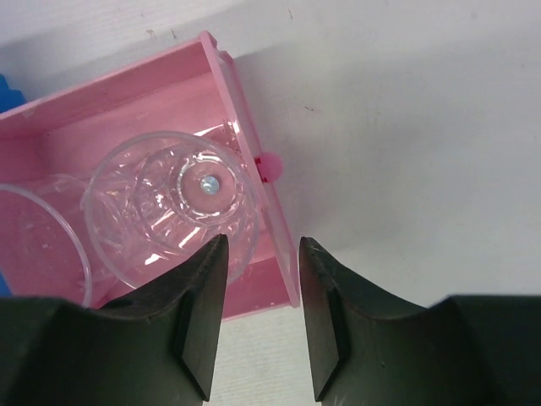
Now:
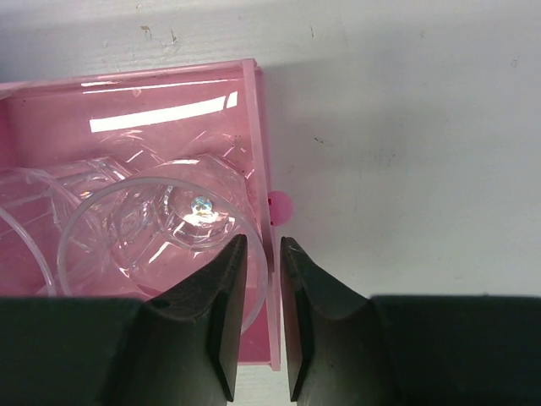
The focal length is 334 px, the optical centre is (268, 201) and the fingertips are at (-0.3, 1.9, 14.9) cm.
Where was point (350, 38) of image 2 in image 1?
[324, 16]
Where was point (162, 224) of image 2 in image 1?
[178, 208]
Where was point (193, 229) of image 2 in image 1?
[208, 209]
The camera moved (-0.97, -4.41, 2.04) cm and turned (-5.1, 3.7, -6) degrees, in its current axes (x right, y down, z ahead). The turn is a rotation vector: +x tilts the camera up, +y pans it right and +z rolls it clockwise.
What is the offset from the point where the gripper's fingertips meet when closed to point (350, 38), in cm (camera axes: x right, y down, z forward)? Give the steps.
Same point in image 1: (324, 16)
Lens distortion: small
Corrected for the turn = (324, 16) rotated by (5.1, -3.7, 6) degrees = (326, -16)
Parallax in y = -16 - 38 = -54 px
Pixels from centre = -16 - 201 = -217 px
Depth = (focal length × move down - pixels from centre × move ahead) / parallax = (334 × (-4.41) - (-217) × 2.04) / (-54) = (-1472.94 - (-442.68)) / (-54) = -1030.26 / (-54) = 19.1 cm
Right of the camera = (x - centre x) × depth / focal length = (350 - 268) × 19.1 / 334 = 4.7 cm
Down from the camera = (y - centre y) × depth / focal length = (38 - 201) × 19.1 / 334 = -9.3 cm
Offset = (right, down, depth) - fingertips = (4.7, -9.3, 19.1) - (-0.3, 1.9, 14.9) = (5.0, -11.2, 4.2) cm
Between the fingers? no
